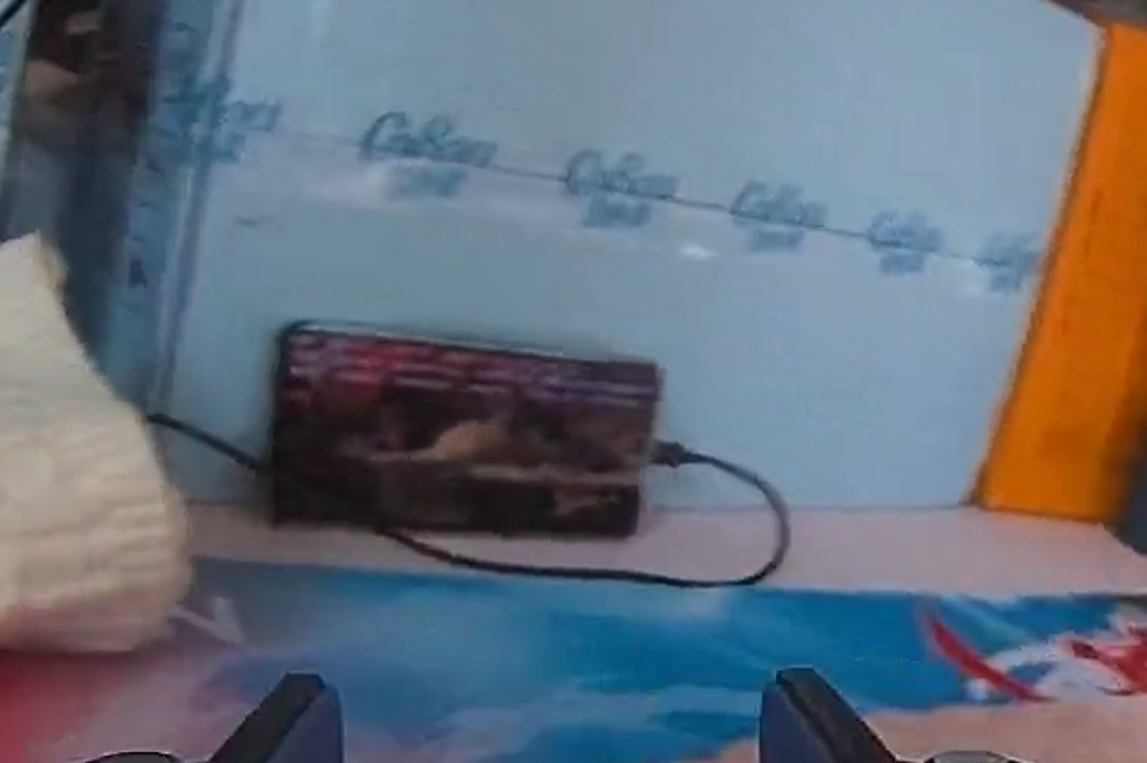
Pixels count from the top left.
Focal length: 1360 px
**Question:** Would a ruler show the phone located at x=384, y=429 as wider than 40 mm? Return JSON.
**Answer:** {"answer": true}

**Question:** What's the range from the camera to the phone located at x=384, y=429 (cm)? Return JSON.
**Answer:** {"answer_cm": 48.5}

